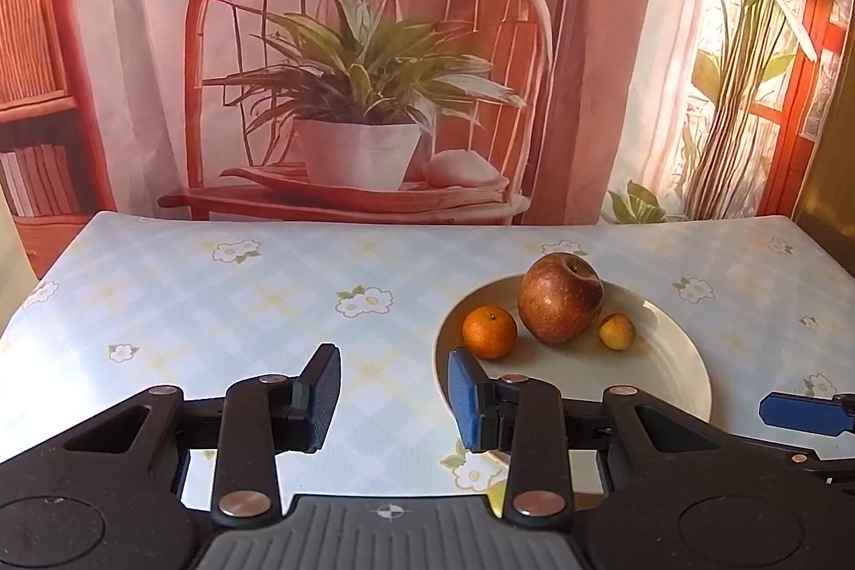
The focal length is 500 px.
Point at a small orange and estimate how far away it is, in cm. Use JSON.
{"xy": [488, 330], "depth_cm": 32.6}
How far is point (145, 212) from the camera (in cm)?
58.7
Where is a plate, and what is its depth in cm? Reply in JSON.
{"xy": [662, 363], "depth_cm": 32.4}
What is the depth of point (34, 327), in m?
0.342
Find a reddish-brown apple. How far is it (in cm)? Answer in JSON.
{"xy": [562, 294], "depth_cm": 32.2}
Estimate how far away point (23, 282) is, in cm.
78.9
